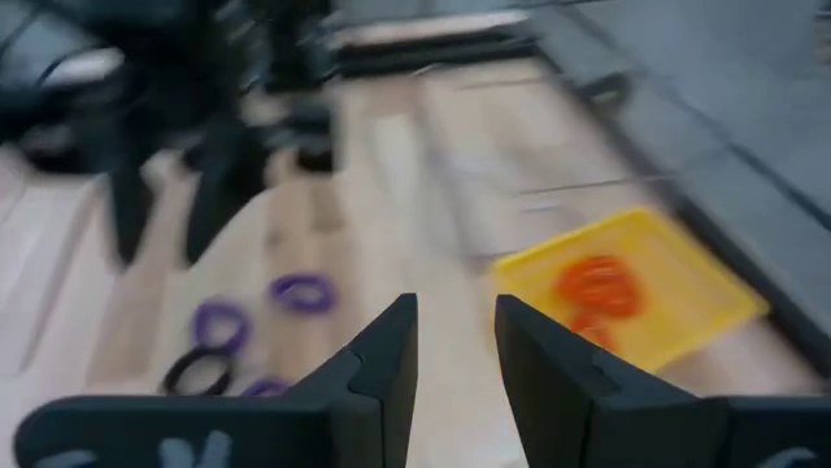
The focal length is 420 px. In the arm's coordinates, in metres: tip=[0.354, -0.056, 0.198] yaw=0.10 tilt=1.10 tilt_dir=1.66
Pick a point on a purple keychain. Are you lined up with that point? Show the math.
Purple keychain: pixel (214, 311)
Going straight down, the gripper lands: below the image
Offset right in the image ~ -0.176 m
Offset up in the image ~ 0.134 m
Image right, in the arm's axes = (cos(yaw), sin(yaw)) = (cos(0.10), sin(0.10)) = (0.995, 0.100)
Image up, in the arm's axes = (-sin(yaw), cos(yaw)) = (-0.100, 0.995)
Move = offset right * image right + offset up * image up = -0.176 * (0.995, 0.100) + 0.134 * (-0.100, 0.995) = (-0.189, 0.116) m
New position = tip + move = (0.354, -0.056) + (-0.189, 0.116) = (0.165, 0.060) m
Distance to move = sqrt((-0.189)**2 + 0.116**2) = 0.222 m
Lined up (within 0.02 m)? 0.222 >= 0.02, so no
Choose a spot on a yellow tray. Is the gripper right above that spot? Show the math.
Yellow tray: pixel (699, 300)
Going straight down, the gripper lands: below the image
Offset right in the image ~ 0.211 m
Offset up in the image ~ 0.124 m
Image right, in the arm's axes = (cos(yaw), sin(yaw)) = (cos(0.10), sin(0.10)) = (0.995, 0.100)
Image up, in the arm's axes = (-sin(yaw), cos(yaw)) = (-0.100, 0.995)
Move = offset right * image right + offset up * image up = 0.211 * (0.995, 0.100) + 0.124 * (-0.100, 0.995) = (0.198, 0.144) m
New position = tip + move = (0.354, -0.056) + (0.198, 0.144) = (0.552, 0.088) m
Distance to move = sqrt(0.198**2 + 0.144**2) = 0.245 m
Lined up (within 0.02 m)? 0.245 >= 0.02, so no
